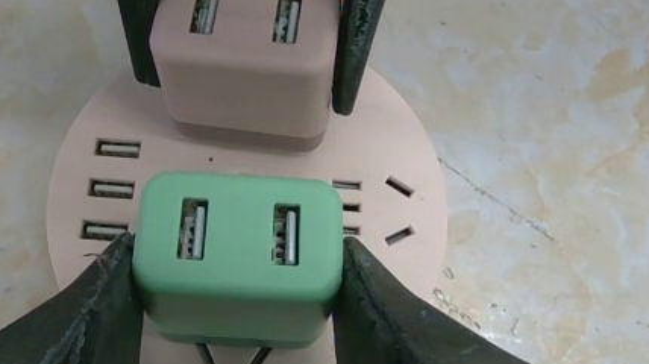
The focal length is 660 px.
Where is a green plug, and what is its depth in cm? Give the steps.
Location: (235, 266)
Endpoints: (133, 254), (339, 265)
Size in pixels = √((339 - 133)² + (265 - 254)²) = 206 px
Actual size ≈ 3.9 cm
Depth = focal length × actual size / size in pixels = 660 × 3.9 / 206 = 12.5 cm
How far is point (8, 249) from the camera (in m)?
0.20
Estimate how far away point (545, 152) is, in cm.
22.4
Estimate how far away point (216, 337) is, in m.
0.14
